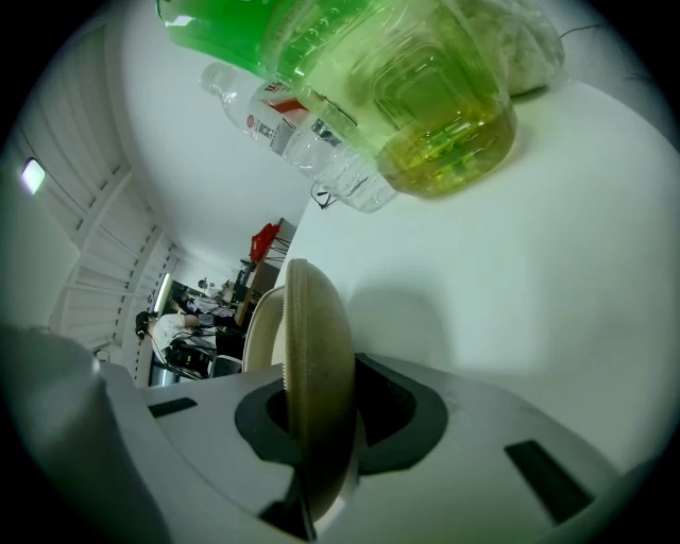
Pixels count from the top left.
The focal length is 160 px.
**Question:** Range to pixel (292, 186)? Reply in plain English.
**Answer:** That's 1.050 metres.

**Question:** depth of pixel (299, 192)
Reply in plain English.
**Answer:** The depth is 1.104 metres.

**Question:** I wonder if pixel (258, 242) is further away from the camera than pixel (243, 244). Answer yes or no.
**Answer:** No

